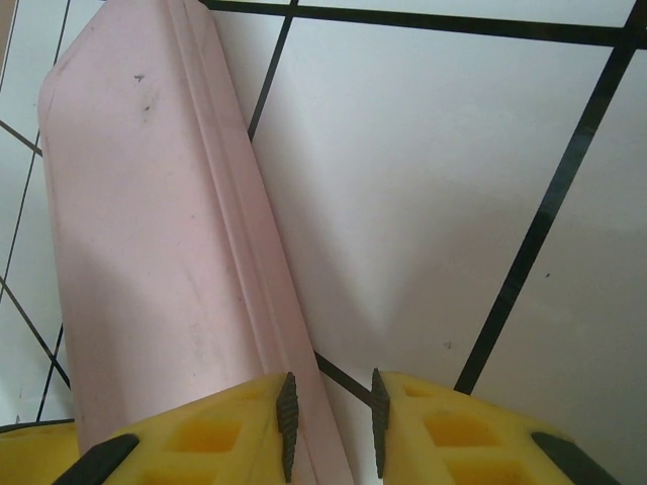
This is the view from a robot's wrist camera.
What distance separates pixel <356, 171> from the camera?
~0.117m
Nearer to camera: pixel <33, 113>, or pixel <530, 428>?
Pixel <530, 428>
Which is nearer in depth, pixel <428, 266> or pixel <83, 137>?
Pixel <428, 266>
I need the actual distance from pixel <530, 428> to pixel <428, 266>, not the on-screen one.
~0.046m
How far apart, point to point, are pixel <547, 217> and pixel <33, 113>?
~0.319m
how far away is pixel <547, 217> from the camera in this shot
~0.087m
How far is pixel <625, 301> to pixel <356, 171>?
~0.071m
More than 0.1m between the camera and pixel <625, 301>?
No
